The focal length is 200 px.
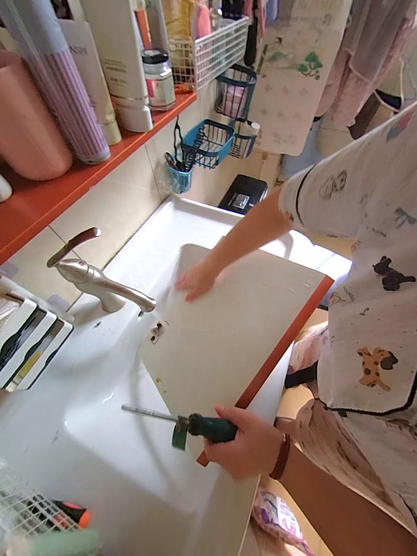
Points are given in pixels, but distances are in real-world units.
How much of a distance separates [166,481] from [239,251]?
424mm

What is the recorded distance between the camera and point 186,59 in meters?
0.409

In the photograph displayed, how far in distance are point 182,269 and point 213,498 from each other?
1.464ft

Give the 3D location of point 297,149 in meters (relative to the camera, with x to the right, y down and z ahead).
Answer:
(0.438, -0.636, 1.005)

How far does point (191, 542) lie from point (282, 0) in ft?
4.411

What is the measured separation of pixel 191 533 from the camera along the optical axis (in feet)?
0.959

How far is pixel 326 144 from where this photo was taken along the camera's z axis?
136.0cm

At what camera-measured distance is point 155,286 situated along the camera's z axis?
529mm

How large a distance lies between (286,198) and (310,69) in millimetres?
883

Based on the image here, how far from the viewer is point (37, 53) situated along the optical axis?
0.194 meters

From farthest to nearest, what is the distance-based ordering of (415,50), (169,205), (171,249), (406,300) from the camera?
(415,50)
(169,205)
(171,249)
(406,300)

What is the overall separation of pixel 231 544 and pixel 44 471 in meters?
0.304

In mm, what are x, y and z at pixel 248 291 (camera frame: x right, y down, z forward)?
(83, 29, 427)

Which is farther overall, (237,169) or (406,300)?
(237,169)

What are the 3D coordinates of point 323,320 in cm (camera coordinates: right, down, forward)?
(33.8, 12.5, 59.6)

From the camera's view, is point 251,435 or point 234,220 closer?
point 251,435

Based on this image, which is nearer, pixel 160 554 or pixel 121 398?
pixel 160 554

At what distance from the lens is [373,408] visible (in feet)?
0.638

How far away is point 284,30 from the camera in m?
0.731

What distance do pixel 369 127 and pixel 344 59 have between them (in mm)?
369

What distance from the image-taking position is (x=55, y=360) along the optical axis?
411mm

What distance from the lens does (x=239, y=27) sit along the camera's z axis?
1.606ft

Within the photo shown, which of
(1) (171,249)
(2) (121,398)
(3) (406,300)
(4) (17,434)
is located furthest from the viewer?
(1) (171,249)
